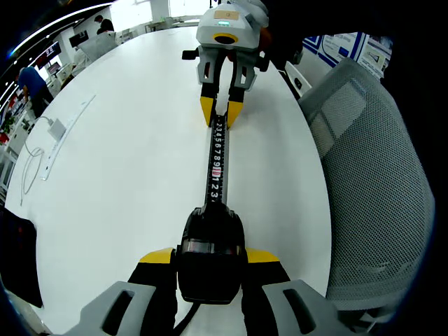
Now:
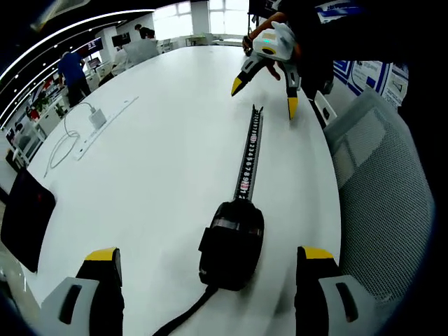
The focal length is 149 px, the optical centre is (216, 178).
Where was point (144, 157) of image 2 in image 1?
[106, 164]
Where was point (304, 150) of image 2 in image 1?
[279, 129]
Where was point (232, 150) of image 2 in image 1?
[198, 139]
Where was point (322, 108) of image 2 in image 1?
[293, 78]
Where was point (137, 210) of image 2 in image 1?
[109, 226]
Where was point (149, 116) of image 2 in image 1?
[107, 115]
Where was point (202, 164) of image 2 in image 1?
[167, 161]
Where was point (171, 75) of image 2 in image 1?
[129, 65]
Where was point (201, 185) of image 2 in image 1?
[169, 186]
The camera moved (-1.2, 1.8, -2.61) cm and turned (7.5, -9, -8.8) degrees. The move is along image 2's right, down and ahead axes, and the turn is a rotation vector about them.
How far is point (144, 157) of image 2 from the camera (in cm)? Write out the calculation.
In image 1: (106, 164)
Lens distortion: too large to triangulate
Depth: about 25.3 cm
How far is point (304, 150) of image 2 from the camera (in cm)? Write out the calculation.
In image 1: (279, 129)
Lens distortion: too large to triangulate
Depth: about 25.8 cm
